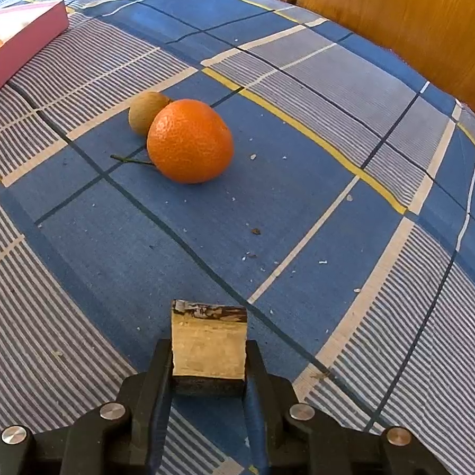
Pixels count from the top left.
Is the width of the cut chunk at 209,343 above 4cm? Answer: No.
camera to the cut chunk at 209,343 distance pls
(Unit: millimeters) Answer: About 100mm.
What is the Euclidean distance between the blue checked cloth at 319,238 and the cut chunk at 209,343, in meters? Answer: approx 0.085m
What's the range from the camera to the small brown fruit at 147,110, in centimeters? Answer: Approximately 15.2cm.
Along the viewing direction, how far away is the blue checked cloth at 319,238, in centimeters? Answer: That's 15.3cm.
